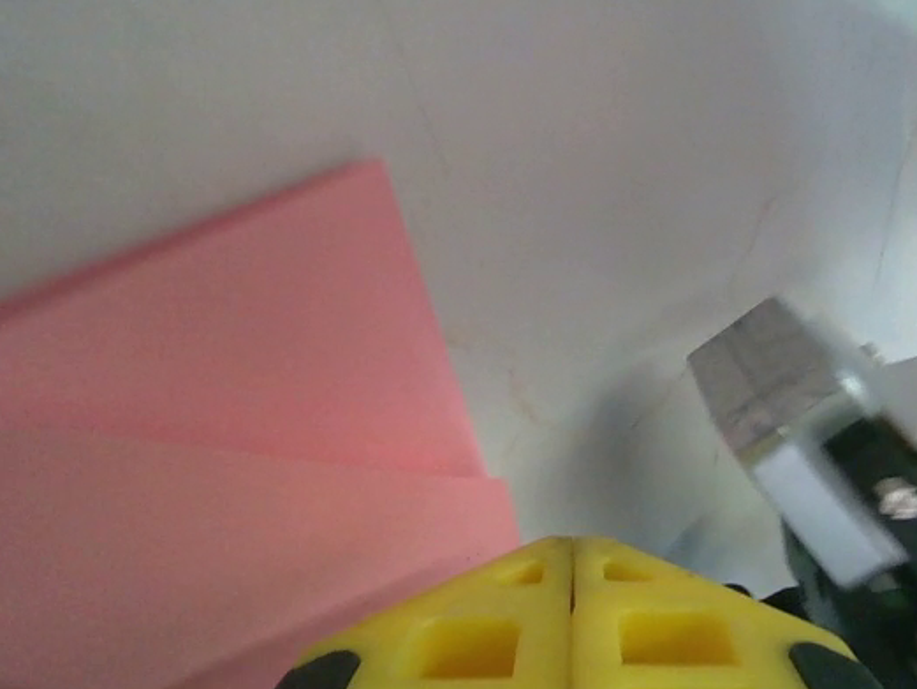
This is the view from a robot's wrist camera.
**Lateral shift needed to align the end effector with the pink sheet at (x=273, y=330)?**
The left-right offset of the pink sheet at (x=273, y=330) with respect to the end effector is 4 cm left.

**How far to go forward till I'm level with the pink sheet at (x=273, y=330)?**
Along the gripper's pointing direction, the pink sheet at (x=273, y=330) lies ahead of the fingertips by 2 cm.

